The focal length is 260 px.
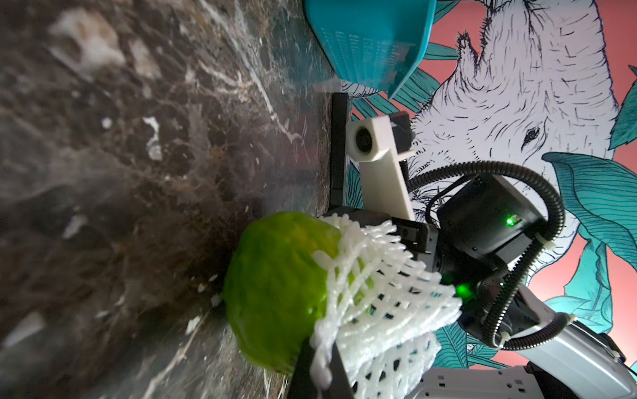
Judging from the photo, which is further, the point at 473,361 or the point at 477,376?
the point at 473,361

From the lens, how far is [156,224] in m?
0.082

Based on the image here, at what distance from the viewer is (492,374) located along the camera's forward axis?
38.6 cm

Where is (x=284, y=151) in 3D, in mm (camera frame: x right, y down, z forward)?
(-28, -37, 209)

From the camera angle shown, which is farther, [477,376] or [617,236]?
[617,236]

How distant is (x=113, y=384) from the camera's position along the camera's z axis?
0.230 feet

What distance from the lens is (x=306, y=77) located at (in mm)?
269

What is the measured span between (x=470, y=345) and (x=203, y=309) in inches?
32.98

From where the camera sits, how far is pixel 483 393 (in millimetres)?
368

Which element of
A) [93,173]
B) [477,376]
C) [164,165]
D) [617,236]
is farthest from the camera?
[617,236]

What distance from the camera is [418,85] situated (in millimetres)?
676

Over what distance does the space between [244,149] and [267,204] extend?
0.051 m

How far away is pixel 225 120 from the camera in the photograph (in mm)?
119

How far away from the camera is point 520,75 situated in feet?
2.079

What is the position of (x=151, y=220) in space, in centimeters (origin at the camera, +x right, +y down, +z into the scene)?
(-5.2, 0.6, 8.0)

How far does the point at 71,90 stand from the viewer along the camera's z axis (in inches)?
2.20

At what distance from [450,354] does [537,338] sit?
570mm

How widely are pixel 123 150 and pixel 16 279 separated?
1.34 inches

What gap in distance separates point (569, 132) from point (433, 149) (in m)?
0.310

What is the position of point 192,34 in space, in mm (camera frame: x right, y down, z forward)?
(-45, -56, 93)

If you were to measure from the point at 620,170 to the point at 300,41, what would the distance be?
2.698 ft

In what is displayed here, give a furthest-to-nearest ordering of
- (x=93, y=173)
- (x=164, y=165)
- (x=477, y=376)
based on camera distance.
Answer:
1. (x=477, y=376)
2. (x=164, y=165)
3. (x=93, y=173)

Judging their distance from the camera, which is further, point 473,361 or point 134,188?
point 473,361
